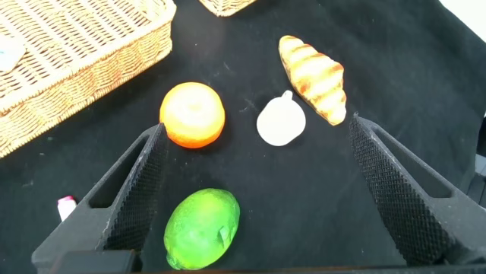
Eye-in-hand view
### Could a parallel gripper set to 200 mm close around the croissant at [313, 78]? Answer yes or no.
yes

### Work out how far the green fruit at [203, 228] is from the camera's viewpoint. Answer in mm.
215 mm

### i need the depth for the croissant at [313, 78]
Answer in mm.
342 mm

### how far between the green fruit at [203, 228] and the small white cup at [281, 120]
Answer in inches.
6.2 in

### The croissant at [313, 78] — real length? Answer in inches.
5.5 in

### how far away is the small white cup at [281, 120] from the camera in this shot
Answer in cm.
30.2 cm

